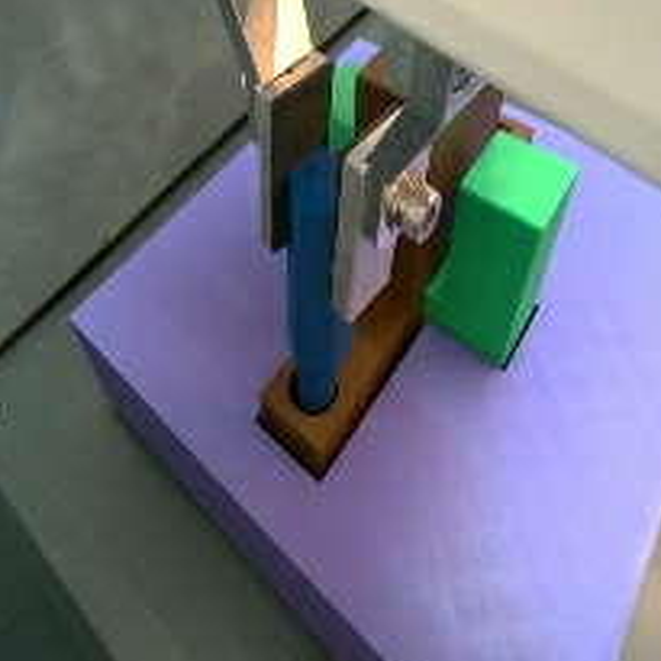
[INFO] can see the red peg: No
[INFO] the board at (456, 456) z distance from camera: 7 inches
